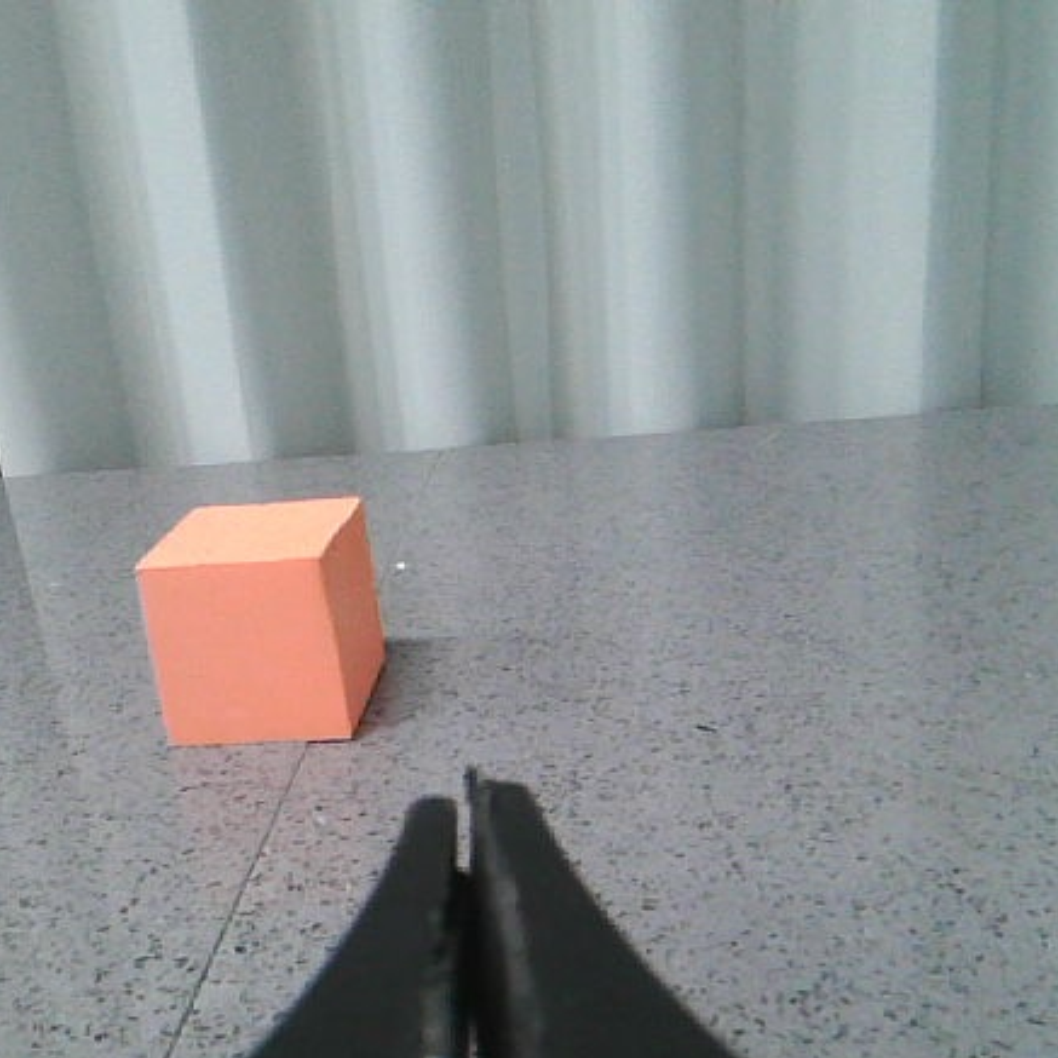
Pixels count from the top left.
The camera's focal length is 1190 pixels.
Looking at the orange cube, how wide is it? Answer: 8.1 cm.
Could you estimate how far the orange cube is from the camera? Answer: 36.1 cm.
